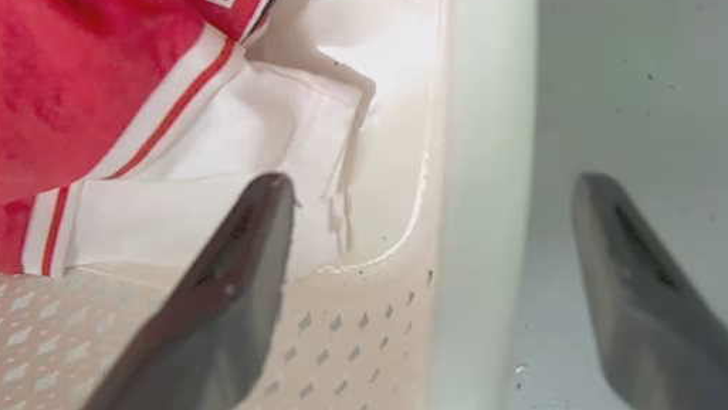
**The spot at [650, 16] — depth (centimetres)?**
That's 23.5 centimetres.

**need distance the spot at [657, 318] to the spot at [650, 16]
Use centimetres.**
Just about 18.8 centimetres.

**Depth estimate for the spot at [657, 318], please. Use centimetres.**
7.8 centimetres or so.

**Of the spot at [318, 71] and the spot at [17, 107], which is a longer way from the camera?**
The more distant is the spot at [318, 71].

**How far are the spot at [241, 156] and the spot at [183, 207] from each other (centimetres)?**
Close to 4.1 centimetres.

